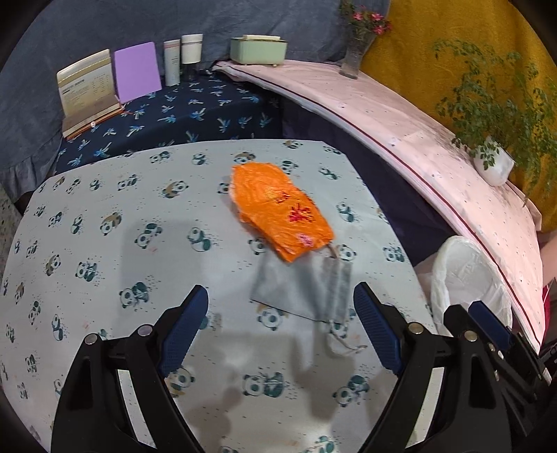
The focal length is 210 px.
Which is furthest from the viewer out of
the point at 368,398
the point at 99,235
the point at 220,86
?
the point at 220,86

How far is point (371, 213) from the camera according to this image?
28.9 cm

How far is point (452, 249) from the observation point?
285 mm

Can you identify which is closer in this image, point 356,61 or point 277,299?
point 277,299

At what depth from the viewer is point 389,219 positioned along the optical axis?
23.83 inches

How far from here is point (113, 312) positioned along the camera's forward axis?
154mm

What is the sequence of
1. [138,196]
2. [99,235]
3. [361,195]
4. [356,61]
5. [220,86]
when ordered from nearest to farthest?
[99,235], [138,196], [361,195], [220,86], [356,61]

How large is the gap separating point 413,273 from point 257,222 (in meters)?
0.210

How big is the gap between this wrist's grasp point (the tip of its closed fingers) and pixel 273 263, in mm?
86

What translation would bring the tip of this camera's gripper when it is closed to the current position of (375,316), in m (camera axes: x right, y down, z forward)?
(0.044, 0.007, -0.046)

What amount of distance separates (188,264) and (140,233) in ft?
0.254

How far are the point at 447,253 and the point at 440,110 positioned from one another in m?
0.559

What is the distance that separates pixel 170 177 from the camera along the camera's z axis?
0.272 m

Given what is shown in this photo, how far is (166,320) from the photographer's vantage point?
0.076 metres

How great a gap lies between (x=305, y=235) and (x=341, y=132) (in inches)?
18.84

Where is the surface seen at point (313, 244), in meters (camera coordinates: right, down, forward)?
(0.035, 0.018, 0.215)

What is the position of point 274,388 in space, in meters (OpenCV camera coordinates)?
(-0.004, 0.138, 0.144)

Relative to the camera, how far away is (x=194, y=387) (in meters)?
0.133

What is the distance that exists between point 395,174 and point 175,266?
1.673ft

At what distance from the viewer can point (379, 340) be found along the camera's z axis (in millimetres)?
77

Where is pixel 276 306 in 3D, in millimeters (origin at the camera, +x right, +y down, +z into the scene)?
(-3, 75, 190)

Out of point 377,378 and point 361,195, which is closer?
point 377,378

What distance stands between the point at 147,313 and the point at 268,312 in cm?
11.8

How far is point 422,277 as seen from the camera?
0.791 ft

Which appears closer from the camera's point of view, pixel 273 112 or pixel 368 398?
pixel 368 398

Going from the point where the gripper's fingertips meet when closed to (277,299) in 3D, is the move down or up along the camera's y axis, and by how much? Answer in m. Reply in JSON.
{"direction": "down", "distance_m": 0.034}

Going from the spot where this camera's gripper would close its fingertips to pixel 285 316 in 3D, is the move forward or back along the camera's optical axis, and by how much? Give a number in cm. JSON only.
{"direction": "forward", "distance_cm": 5.7}
